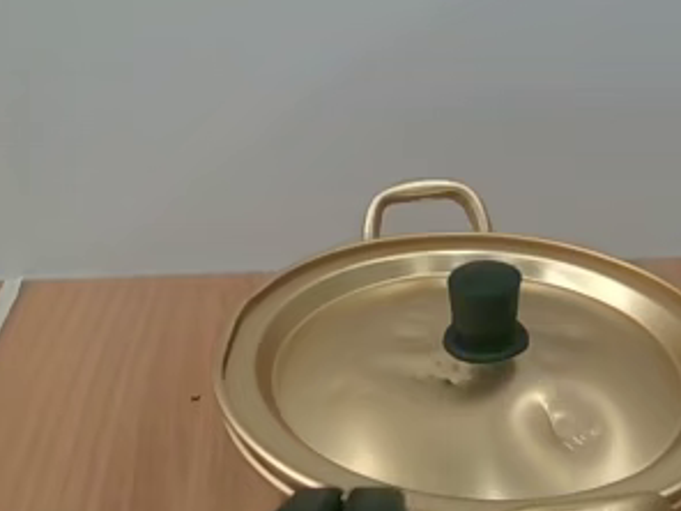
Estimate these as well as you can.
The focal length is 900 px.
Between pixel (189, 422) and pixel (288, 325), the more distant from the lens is pixel (189, 422).
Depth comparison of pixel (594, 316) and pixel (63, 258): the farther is pixel (63, 258).
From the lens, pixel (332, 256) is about 343 millimetres away.
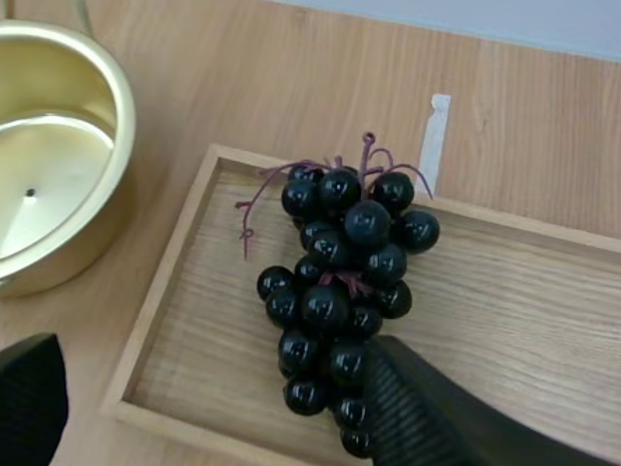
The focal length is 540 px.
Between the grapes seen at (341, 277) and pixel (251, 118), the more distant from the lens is pixel (251, 118).
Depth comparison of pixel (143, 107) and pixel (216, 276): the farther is pixel (143, 107).
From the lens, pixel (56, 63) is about 303 millimetres away.
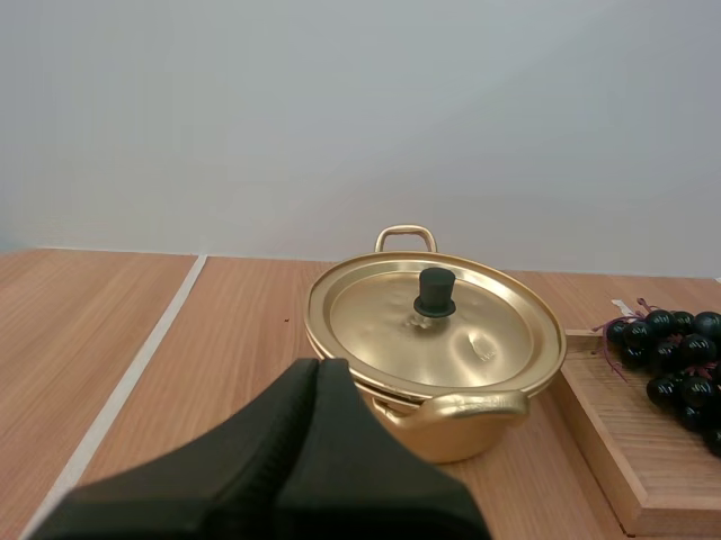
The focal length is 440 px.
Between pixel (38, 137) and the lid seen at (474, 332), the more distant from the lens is pixel (38, 137).
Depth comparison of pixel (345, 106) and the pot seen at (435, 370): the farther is pixel (345, 106).
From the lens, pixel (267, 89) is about 402 millimetres away.
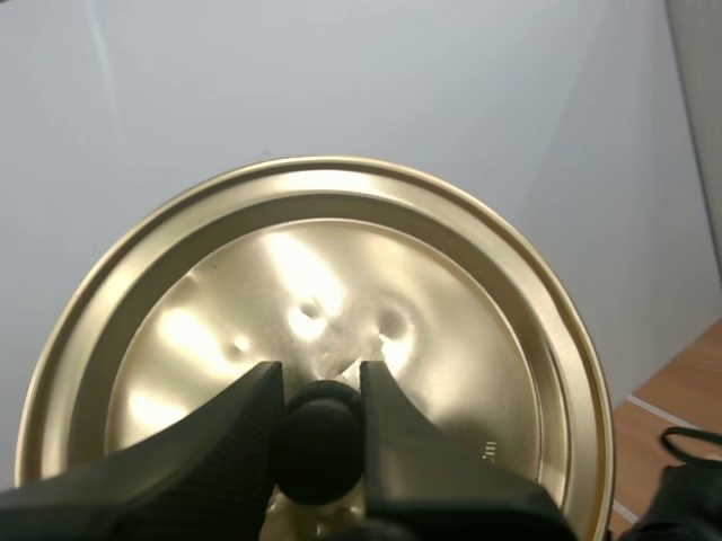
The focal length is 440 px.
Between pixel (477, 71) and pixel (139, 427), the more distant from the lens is pixel (477, 71).
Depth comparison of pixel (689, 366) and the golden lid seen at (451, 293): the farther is pixel (689, 366).
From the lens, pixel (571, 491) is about 128 millimetres away.
